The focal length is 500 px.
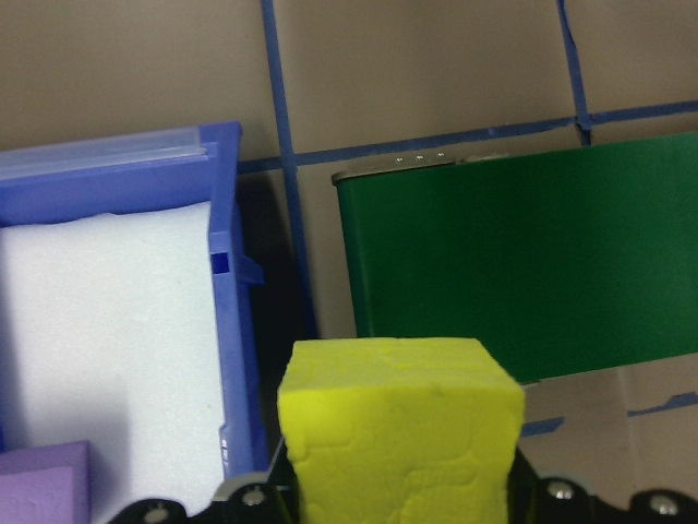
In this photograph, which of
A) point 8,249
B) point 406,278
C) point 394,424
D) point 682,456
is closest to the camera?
point 394,424

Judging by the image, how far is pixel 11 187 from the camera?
324mm

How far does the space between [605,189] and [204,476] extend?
1.063 feet

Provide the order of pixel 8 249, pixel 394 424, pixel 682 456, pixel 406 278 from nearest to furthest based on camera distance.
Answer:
pixel 394 424
pixel 406 278
pixel 8 249
pixel 682 456

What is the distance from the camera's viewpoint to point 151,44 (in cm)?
38.8

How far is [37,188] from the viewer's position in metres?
0.33

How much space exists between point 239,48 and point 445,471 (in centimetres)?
35.8

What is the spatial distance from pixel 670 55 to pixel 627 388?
271 millimetres

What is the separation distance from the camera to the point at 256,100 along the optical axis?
0.39 meters

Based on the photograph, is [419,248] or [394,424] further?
[419,248]

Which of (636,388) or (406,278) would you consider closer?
(406,278)

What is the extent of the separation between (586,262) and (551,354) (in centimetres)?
6.3

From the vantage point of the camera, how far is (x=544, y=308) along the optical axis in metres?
0.32

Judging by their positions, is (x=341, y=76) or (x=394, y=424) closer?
(x=394, y=424)

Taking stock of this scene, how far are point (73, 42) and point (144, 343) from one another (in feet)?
0.78

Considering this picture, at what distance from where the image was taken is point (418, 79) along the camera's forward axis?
0.40m

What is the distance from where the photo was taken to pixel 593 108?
0.41 metres

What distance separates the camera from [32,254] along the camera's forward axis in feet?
1.12

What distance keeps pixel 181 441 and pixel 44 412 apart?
0.09 metres

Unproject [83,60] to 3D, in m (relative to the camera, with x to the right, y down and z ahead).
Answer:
(-0.206, -0.154, 0.384)

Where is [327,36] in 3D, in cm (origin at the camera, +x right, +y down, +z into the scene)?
(-2.0, -17.8, 39.7)

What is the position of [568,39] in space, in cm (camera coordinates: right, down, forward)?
(17.4, -18.0, 40.7)

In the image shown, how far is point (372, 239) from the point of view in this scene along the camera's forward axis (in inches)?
12.47
